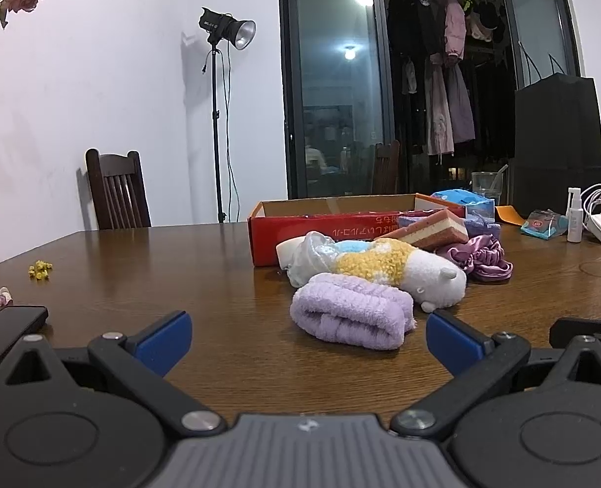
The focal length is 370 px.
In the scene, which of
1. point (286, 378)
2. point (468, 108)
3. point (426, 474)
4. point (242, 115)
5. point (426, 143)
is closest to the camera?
point (426, 474)

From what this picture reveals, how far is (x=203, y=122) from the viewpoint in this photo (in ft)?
6.731

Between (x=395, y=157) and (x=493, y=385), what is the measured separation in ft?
5.992

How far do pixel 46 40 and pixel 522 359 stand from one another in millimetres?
1085

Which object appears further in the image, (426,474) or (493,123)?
(493,123)

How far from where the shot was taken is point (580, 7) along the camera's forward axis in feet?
6.081

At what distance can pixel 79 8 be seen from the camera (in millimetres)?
790

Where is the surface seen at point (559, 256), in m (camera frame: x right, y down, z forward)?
(0.388, 0.024, 0.455)

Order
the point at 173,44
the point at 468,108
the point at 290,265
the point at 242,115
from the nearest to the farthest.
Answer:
the point at 290,265, the point at 173,44, the point at 242,115, the point at 468,108

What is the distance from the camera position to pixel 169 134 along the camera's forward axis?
176.9 centimetres

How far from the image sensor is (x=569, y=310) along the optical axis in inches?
11.40

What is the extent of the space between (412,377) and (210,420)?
20.5 centimetres

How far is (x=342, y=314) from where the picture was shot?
0.284 metres

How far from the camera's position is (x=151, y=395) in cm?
7.1

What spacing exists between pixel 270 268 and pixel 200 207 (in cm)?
175.6

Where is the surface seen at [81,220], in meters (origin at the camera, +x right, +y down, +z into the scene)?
(-0.647, -0.062, 0.946)

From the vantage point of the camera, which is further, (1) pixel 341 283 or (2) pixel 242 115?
(2) pixel 242 115

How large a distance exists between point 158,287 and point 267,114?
179.4 centimetres

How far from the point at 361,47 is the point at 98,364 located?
95.64 inches

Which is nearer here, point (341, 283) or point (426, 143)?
point (341, 283)

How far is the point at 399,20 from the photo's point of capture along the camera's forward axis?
2.615 m

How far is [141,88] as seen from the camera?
137.0 centimetres

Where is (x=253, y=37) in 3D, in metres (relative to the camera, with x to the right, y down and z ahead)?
(-0.289, -1.235, 1.956)
